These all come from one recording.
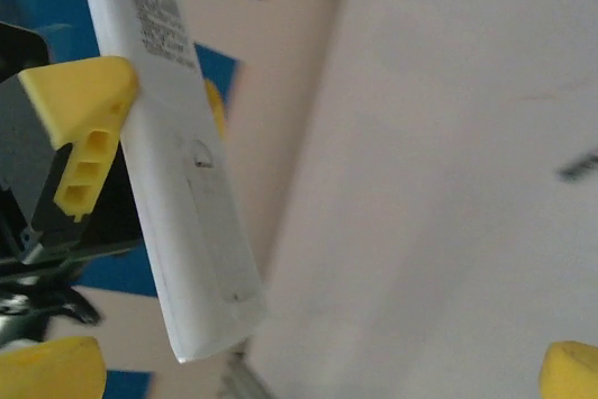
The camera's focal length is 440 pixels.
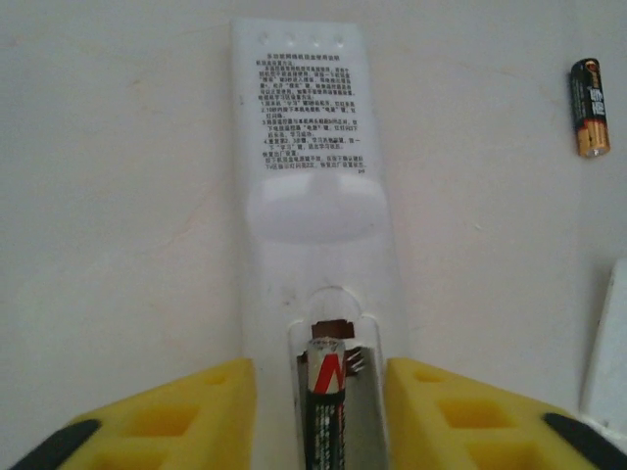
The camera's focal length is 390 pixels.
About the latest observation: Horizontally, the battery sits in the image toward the right.
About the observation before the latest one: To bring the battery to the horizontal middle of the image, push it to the left.
